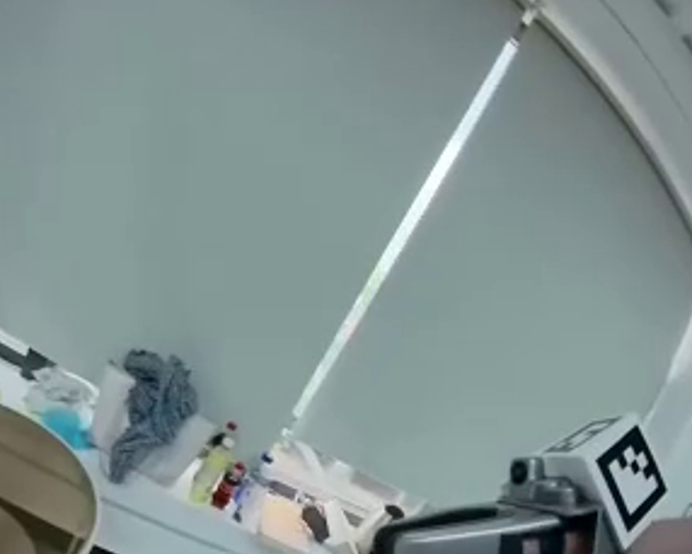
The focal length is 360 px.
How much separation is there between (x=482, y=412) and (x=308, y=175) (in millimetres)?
1048

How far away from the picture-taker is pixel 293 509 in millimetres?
1062

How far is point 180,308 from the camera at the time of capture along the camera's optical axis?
1032 millimetres

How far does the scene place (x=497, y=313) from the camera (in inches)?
52.57

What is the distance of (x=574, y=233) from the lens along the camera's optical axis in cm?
145.3

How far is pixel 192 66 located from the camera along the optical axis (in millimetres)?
1090

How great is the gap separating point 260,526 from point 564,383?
135.4 cm

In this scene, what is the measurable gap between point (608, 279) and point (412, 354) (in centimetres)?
101.0

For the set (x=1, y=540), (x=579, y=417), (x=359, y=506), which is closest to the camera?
(x=1, y=540)

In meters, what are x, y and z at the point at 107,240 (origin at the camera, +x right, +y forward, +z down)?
(-0.701, 0.993, -0.145)

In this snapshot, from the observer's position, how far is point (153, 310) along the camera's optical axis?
101.1cm

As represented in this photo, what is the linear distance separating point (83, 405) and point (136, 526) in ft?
1.340

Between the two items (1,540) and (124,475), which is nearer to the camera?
(1,540)

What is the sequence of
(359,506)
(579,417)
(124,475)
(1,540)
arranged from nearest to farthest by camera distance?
1. (1,540)
2. (124,475)
3. (359,506)
4. (579,417)

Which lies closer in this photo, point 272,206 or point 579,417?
point 272,206

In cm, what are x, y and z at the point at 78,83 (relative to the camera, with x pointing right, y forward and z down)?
(-80.6, 99.8, -67.9)

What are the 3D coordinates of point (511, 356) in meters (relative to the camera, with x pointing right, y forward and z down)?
(0.644, 1.350, 0.279)

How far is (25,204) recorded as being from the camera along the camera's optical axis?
93.5 centimetres

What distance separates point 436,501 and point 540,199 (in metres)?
1.254

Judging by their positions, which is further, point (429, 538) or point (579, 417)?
point (579, 417)

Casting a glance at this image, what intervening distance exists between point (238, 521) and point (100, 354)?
2.220 ft

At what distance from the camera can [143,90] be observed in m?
1.049

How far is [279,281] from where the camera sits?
111.6 cm
